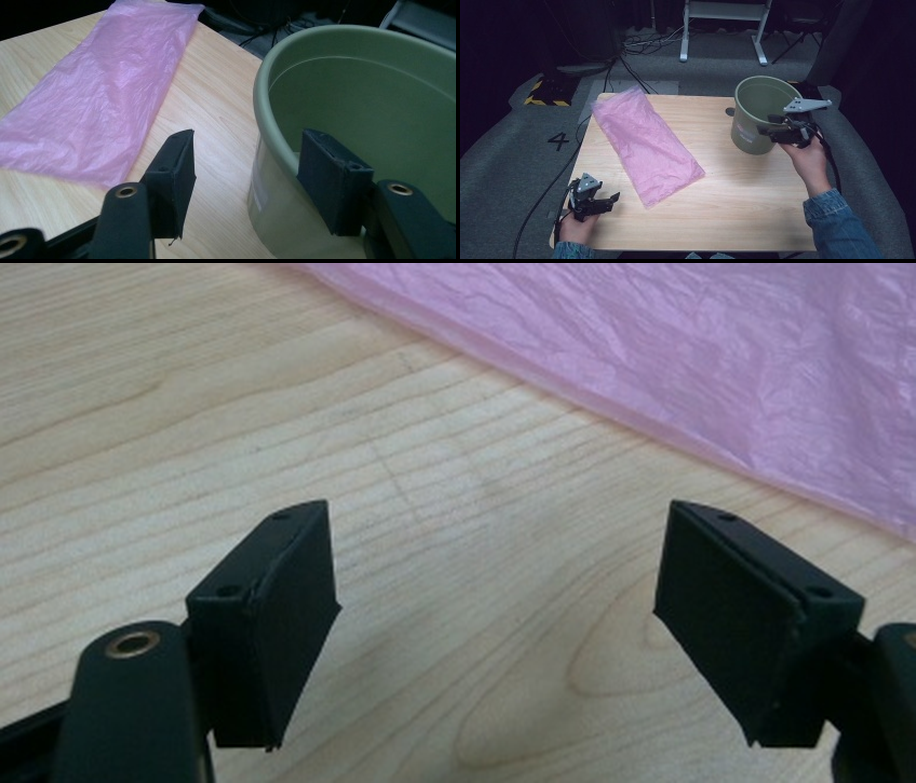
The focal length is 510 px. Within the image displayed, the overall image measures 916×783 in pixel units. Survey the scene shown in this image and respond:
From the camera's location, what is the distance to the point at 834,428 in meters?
0.15

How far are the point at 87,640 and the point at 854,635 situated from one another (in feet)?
0.48

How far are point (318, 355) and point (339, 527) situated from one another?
0.201 ft

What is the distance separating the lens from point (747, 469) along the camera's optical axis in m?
0.15

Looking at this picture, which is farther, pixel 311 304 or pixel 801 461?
pixel 311 304

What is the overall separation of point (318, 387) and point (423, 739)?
0.341ft

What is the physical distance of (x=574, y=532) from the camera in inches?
5.28

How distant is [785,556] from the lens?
7.9 cm

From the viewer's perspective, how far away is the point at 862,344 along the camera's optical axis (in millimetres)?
174

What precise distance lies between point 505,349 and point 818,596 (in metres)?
0.12

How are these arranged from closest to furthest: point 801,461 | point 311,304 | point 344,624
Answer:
point 344,624
point 801,461
point 311,304

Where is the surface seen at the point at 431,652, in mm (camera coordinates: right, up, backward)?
(-6, -30, -117)

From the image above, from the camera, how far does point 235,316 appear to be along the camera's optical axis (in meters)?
0.17

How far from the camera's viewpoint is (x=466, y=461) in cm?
14.3

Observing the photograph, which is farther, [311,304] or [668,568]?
[311,304]

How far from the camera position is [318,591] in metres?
0.09

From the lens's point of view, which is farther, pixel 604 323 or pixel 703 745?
pixel 604 323

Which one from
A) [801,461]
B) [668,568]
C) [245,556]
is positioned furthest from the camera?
[801,461]

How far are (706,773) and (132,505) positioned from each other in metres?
0.15

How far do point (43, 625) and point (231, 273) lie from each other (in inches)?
4.94

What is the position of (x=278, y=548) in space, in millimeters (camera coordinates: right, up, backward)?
(-28, -4, -78)

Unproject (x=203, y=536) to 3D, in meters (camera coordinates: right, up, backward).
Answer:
(-0.064, -0.004, -0.128)

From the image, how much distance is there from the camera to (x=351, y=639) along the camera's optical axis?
11.8 centimetres
